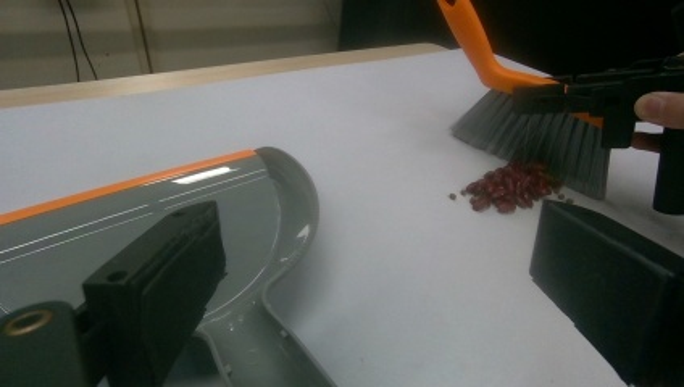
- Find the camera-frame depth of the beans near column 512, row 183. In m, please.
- approximately 0.286 m
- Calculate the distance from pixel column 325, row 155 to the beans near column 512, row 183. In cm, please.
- approximately 15.7 cm
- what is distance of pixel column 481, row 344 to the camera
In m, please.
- approximately 0.178 m
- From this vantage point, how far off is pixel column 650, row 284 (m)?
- approximately 0.060 m
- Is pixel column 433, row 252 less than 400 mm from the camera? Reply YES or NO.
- YES
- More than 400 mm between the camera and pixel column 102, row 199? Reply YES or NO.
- NO
